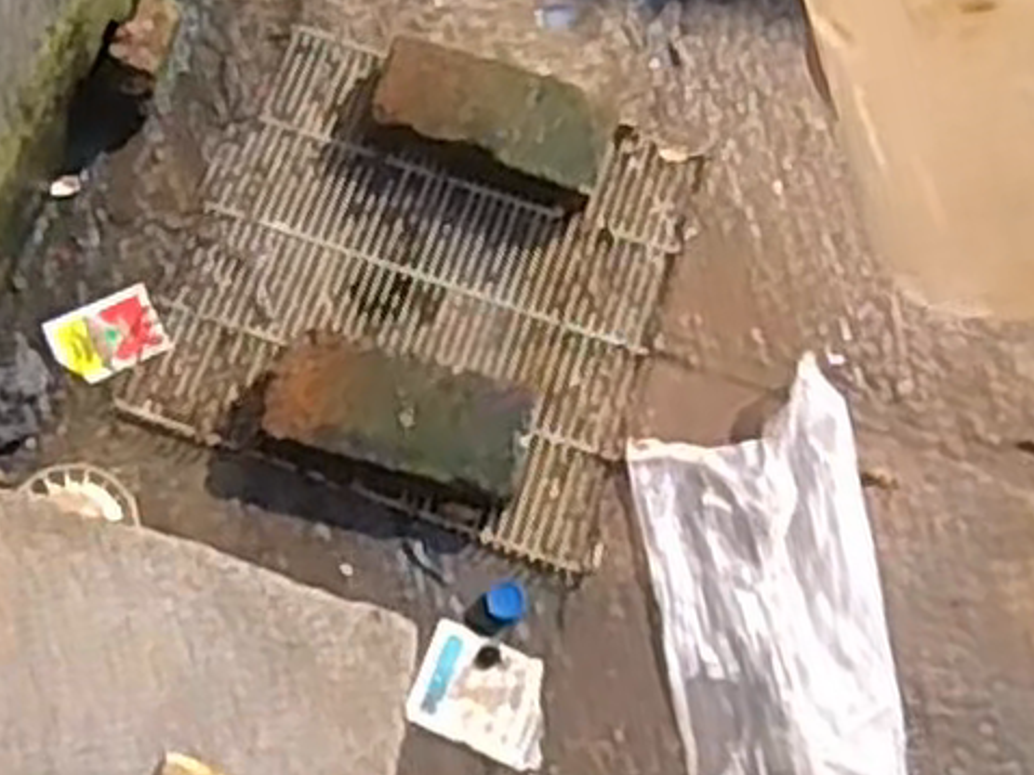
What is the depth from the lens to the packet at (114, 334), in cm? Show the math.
Edge pixels: (54, 361), (160, 316)
Real size across the line of sight ≈ 11.2 cm
Apparent size = √((160 - 54)² + (361 - 316)²) = 115 px
Focal length ≈ 1530 px
Depth = focal length × real size / apparent size = 1530 × 11.2 / 115 = 149.0 cm
